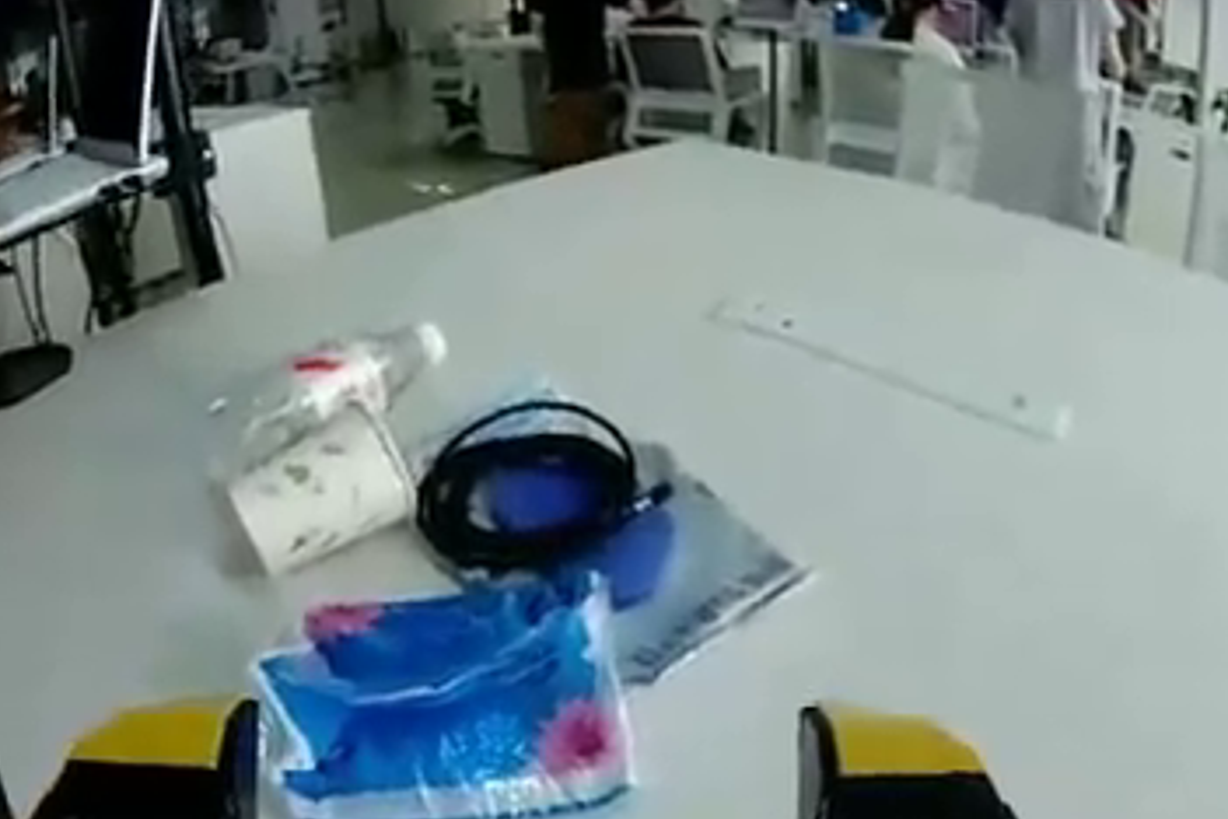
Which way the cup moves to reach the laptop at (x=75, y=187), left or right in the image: left.
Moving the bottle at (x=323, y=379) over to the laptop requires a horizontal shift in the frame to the left.
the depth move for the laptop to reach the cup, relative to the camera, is closer
